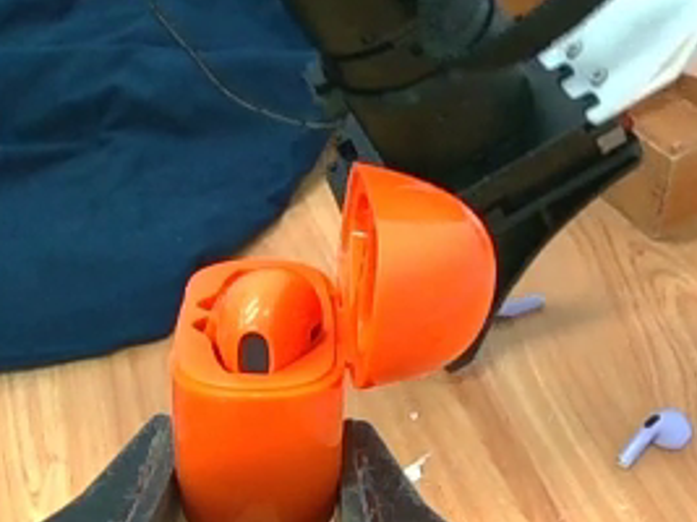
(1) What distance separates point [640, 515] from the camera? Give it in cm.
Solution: 37.9
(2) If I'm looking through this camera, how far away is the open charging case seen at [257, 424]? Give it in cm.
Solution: 10.9
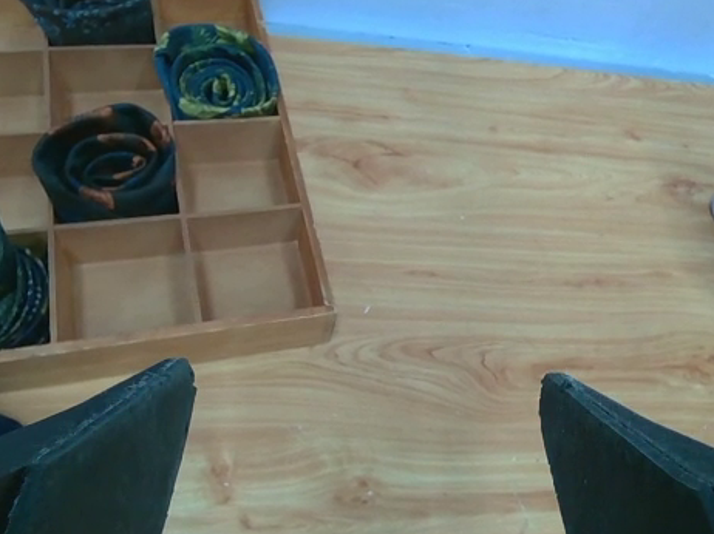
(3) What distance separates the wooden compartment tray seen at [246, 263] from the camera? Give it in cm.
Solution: 45.6
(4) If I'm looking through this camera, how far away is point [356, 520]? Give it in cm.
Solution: 37.4
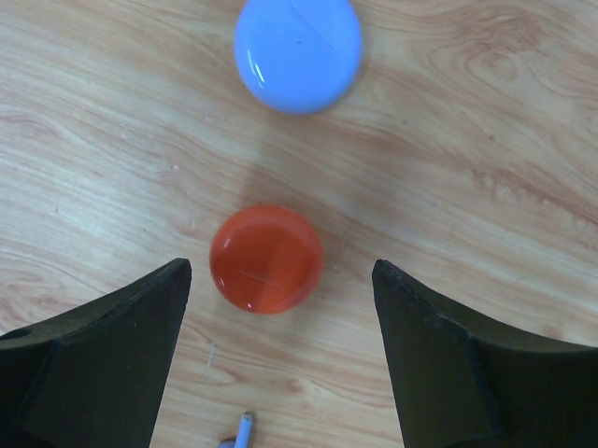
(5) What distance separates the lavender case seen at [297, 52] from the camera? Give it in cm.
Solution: 13.5
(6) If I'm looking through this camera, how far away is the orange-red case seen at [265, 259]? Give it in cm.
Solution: 15.2
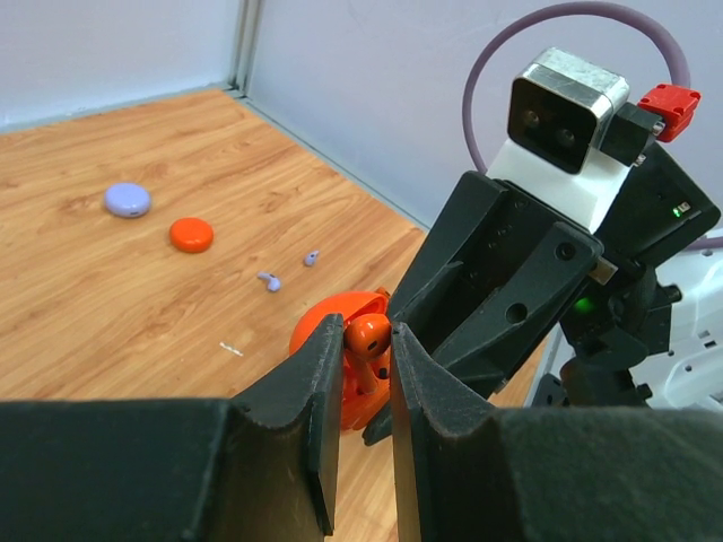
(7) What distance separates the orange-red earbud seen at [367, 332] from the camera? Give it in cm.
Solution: 13.9
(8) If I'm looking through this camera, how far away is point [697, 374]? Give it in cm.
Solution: 36.2
